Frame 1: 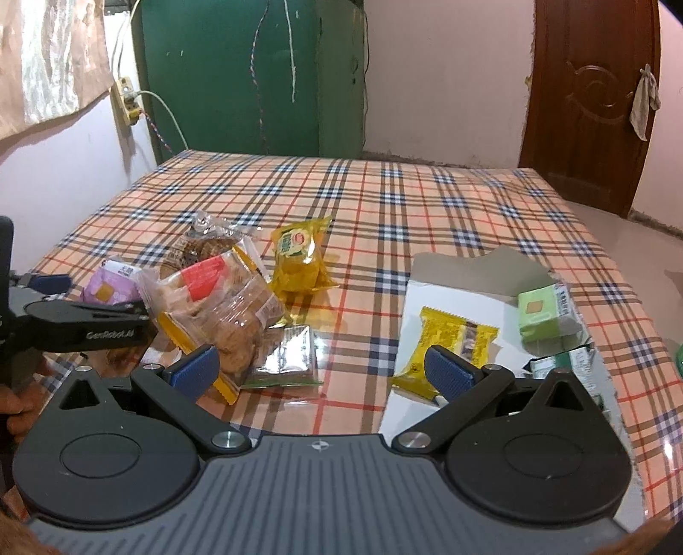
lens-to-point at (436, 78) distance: 121.2 cm.
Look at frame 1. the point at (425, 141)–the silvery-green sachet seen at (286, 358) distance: 150.0 cm.
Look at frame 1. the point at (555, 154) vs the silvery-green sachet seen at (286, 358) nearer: The silvery-green sachet seen at (286, 358).
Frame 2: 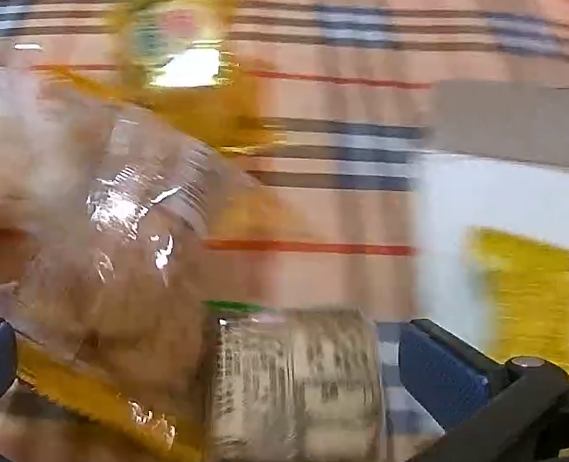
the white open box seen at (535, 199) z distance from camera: 22.1 cm.
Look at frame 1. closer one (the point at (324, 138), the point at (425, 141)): The point at (324, 138).
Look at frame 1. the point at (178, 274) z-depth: 24.1 cm.
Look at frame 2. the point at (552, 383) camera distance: 8.5 cm.
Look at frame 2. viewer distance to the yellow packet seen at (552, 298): 18.0 cm.
